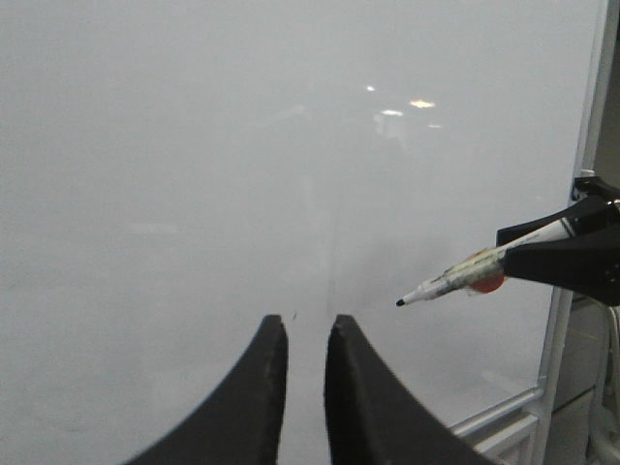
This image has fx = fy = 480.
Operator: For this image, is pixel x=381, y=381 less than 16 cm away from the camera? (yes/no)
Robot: Yes
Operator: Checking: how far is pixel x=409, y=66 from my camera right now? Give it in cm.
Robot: 39.4 cm
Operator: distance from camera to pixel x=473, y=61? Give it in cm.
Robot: 44.9 cm
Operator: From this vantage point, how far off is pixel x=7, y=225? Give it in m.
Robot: 0.226 m
